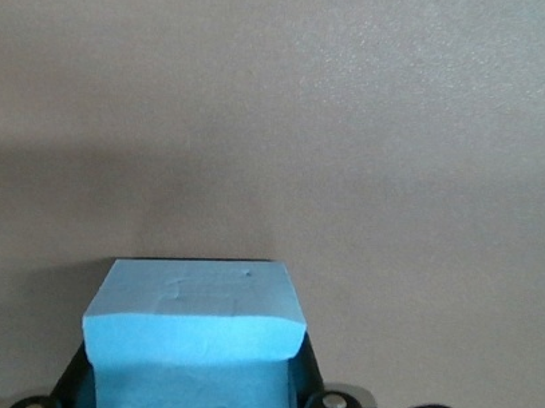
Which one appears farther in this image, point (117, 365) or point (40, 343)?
point (40, 343)

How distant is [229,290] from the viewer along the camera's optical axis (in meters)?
0.153

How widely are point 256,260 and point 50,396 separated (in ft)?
0.314

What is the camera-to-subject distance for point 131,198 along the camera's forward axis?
190mm

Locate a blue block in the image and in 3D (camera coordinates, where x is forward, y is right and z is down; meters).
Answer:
(194, 380), at (0.135, -0.020, 0.045)

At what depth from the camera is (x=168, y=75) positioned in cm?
18.4

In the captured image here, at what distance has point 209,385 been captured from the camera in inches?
5.36

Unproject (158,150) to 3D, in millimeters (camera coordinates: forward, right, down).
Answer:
(188, -42, -20)

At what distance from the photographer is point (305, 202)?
0.649ft

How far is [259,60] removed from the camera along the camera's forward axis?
0.187 metres

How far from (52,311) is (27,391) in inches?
1.36

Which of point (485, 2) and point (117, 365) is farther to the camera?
point (485, 2)

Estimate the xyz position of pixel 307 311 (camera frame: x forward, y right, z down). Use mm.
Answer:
(205, 13, 41)

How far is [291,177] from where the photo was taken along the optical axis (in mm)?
196

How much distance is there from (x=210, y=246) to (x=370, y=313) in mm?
67

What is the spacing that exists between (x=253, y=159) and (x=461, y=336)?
0.108 metres

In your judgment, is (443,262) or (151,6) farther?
(443,262)

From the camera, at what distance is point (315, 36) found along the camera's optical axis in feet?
0.615
